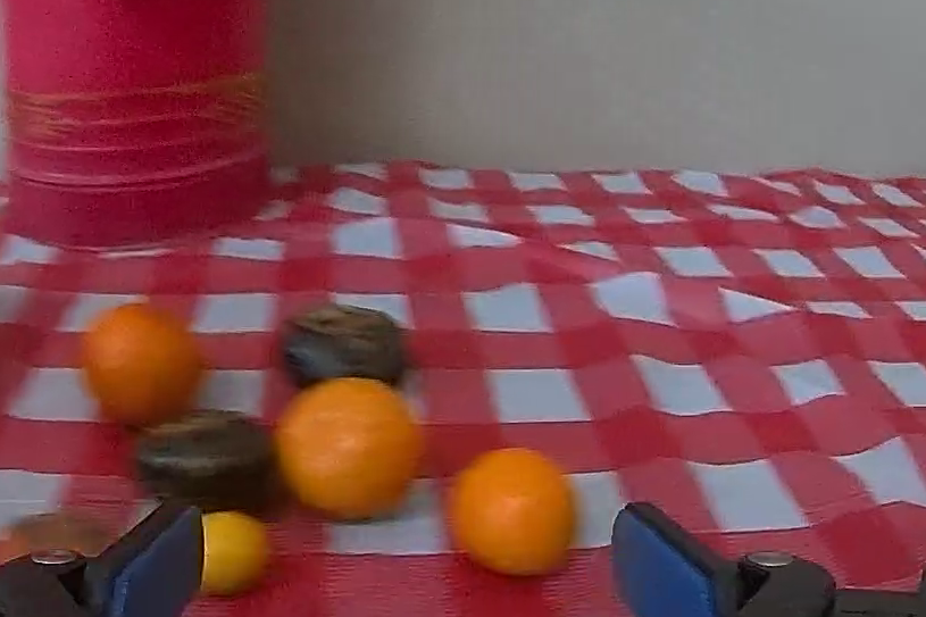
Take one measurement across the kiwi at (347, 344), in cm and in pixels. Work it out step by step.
Real size ≈ 4.2 cm
Edge pixels: (282, 345), (405, 344)
Size in the image = √((405 - 282)² + (345 - 344)²) = 123 px
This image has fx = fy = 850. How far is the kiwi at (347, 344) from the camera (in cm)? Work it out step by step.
Depth = focal length × real size / size in the image = 850 × 4.2 / 123 = 29.0 cm
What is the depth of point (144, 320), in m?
0.263
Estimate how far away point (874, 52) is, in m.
0.556
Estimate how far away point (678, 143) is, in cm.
57.5
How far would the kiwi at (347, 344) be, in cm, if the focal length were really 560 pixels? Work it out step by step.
Depth = focal length × real size / size in the image = 560 × 4.2 / 123 = 19.1 cm
